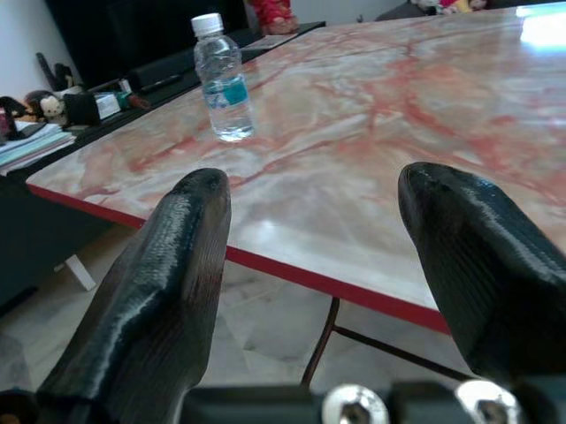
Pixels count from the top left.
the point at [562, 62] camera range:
45.5 centimeters.
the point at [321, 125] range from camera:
43.4 centimeters.
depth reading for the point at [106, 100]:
119.4 centimeters.
